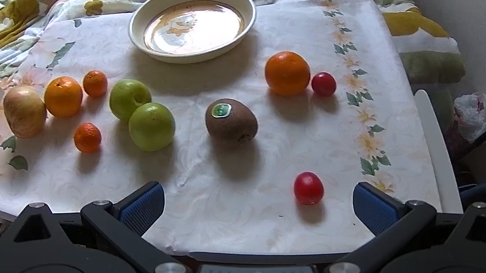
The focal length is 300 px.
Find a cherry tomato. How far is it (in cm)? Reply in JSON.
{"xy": [323, 84], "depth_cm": 35.7}
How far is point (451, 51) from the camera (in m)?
0.571
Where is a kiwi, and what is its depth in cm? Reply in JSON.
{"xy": [231, 121], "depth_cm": 30.0}
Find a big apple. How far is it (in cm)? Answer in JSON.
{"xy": [25, 111], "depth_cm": 29.0}
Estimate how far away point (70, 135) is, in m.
0.330
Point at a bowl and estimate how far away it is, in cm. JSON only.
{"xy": [140, 37], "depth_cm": 41.8}
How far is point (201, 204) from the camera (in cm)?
28.5
